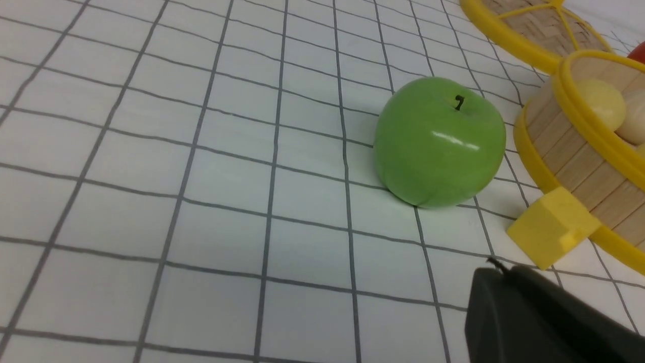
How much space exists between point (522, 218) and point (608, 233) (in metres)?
0.083

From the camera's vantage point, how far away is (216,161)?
0.263 metres

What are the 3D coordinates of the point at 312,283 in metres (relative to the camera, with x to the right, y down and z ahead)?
(-0.005, 0.051, 0.229)

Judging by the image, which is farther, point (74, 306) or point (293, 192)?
point (293, 192)

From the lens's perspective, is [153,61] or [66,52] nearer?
[66,52]

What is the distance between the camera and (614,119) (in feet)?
1.205

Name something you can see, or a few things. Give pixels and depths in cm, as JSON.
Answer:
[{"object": "yellow cube", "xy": [552, 232], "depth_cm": 28.3}, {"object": "basket", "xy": [559, 146], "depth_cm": 34.5}]

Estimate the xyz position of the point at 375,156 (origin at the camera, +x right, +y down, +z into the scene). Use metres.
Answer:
(0.033, -0.016, 0.283)

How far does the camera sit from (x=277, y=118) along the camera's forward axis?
306 millimetres

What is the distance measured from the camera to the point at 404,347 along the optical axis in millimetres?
222

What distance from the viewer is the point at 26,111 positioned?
0.242 m

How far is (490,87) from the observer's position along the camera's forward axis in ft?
1.453

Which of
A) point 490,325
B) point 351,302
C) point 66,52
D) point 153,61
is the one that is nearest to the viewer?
point 490,325

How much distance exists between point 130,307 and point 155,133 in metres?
0.107

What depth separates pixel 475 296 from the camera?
11.0 centimetres

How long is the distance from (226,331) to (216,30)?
0.785ft

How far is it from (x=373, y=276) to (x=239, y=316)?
0.251ft

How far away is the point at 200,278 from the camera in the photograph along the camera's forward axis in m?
0.211
